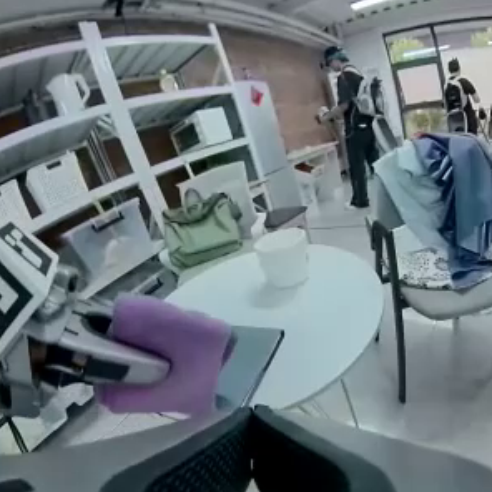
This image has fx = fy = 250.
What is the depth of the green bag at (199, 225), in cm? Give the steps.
Physical size ≈ 47.6 cm
Endpoints: (164, 238), (240, 211)
Size in pixels = √((240 - 164)² + (238 - 211)²) = 81 px
Depth = focal length · physical size / size in pixels = 250 · 47.6 / 81 = 146.9 cm
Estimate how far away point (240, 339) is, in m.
0.374
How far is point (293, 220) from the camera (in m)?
1.783
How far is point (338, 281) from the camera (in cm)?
44.3
